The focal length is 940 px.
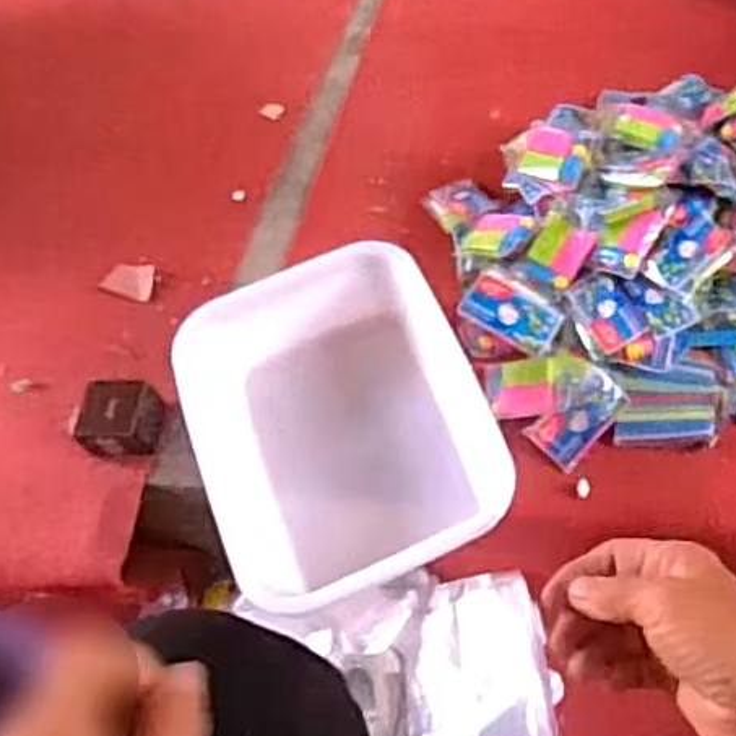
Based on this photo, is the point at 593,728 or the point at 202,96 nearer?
the point at 593,728

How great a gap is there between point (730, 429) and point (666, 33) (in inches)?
20.69

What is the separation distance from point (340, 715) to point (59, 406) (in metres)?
0.515

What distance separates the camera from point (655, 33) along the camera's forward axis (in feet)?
3.378

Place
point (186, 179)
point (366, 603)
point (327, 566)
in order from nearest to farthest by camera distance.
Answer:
point (327, 566), point (366, 603), point (186, 179)

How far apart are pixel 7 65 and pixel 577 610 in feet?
3.424

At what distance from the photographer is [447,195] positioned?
0.915 meters

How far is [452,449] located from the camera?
2.620 ft

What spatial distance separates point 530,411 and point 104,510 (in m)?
0.370

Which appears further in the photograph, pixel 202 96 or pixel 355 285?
pixel 202 96

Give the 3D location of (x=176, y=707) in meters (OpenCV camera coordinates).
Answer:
(-0.065, 0.121, 0.360)

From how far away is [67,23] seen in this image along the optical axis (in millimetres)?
1240

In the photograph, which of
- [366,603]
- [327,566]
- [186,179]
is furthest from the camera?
[186,179]

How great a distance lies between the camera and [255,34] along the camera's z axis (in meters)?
1.246

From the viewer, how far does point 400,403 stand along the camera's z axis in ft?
2.646

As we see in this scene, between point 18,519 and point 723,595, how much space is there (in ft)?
2.219

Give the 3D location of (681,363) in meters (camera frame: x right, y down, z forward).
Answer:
(0.267, -0.004, 0.762)

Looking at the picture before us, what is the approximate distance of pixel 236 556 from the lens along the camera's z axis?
0.709 meters

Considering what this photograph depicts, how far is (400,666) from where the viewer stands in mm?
853

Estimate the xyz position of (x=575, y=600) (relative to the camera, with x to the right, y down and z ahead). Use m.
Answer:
(0.096, 0.106, 0.419)

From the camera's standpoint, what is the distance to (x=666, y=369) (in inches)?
29.94

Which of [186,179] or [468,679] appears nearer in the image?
[468,679]

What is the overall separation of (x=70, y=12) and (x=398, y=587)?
84.2 cm
